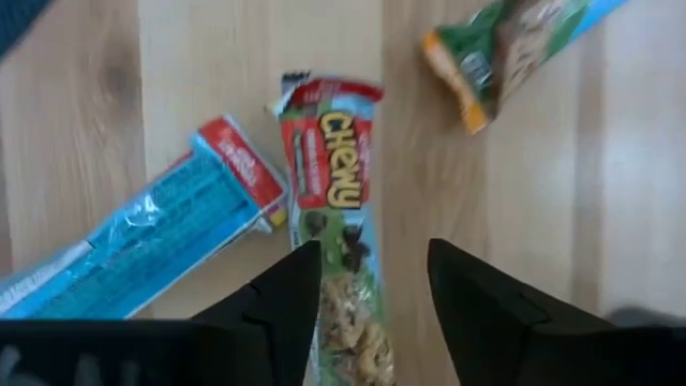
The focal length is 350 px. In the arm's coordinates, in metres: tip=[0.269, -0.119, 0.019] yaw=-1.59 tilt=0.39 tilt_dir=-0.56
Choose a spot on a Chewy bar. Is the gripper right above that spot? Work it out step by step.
Chewy bar: pixel (333, 224)
Going straight down, the gripper lands at: (371, 252)
Error right in the picture ≈ -0.012 m
Error up in the picture ≈ 0.010 m
Picture right, in the arm's axes = (cos(yaw), sin(yaw)) = (cos(-1.59), sin(-1.59)) = (-0.019, -1.000)
Picture up, in the arm's axes = (-sin(yaw), cos(yaw)) = (1.000, -0.019)
Move = error right * picture right + error up * picture up = -0.012 * (-0.019, -1.000) + 0.010 * (1.000, -0.019) = (0.010, 0.012) m
Target = tip + move = (0.269, -0.119) + (0.010, 0.012) = (0.279, -0.107) m
Length of the move = sqrt(0.010^2 + 0.012^2) = 0.016 m
Lined up (within 0.02 m)? 0.016 < 0.02, so yes
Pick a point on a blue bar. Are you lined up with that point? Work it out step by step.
Blue bar: pixel (162, 241)
Going straight down, the gripper lands at: (371, 252)
Error right in the picture ≈ -0.066 m
Error up in the picture ≈ 0.005 m
Picture right, in the arm's axes = (cos(yaw), sin(yaw)) = (cos(-1.59), sin(-1.59)) = (-0.019, -1.000)
Picture up, in the arm's axes = (-sin(yaw), cos(yaw)) = (1.000, -0.019)
Move = error right * picture right + error up * picture up = -0.066 * (-0.019, -1.000) + 0.005 * (1.000, -0.019) = (0.006, 0.066) m
Target = tip + move = (0.269, -0.119) + (0.006, 0.066) = (0.275, -0.053) m
Length of the move = sqrt(0.006^2 + 0.066^2) = 0.066 m
Lined up (within 0.02 m)? 0.066 >= 0.02, so no
